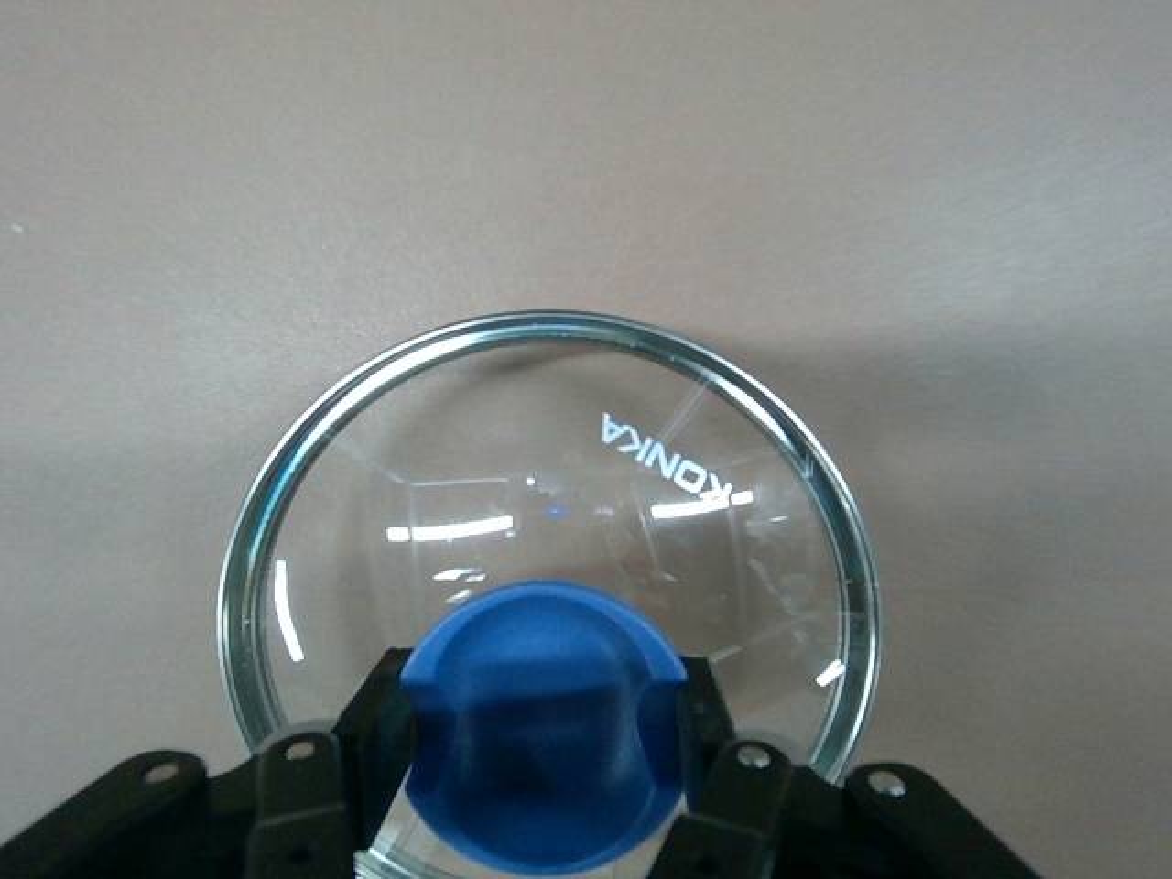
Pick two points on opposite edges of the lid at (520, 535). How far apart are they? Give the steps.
Real size ≈ 16.0 cm
Edges: (238, 520), (869, 554)
Size in pixels = √((869 − 238)² + (554 − 520)²) = 632 px
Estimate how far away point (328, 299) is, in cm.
22.9
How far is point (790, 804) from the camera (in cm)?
10.5
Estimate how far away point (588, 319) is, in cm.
17.8
